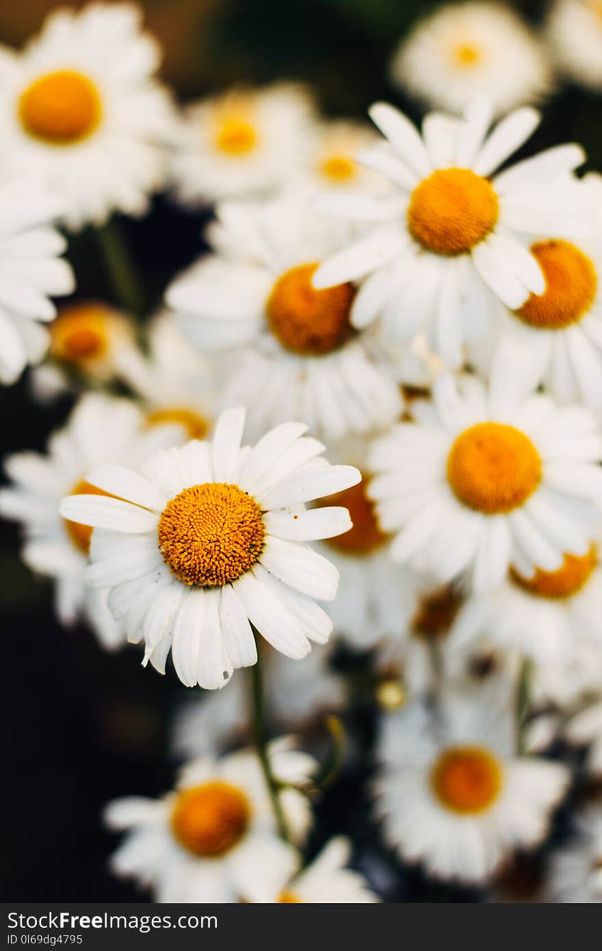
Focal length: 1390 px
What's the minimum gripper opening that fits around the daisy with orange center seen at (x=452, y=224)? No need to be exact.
51mm or so.
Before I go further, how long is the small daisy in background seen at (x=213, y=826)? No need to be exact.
Roughly 48mm.
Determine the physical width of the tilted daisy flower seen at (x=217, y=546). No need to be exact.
46mm or so.
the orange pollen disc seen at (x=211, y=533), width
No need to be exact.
18mm
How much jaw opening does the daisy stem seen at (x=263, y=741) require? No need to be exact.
Close to 2mm.
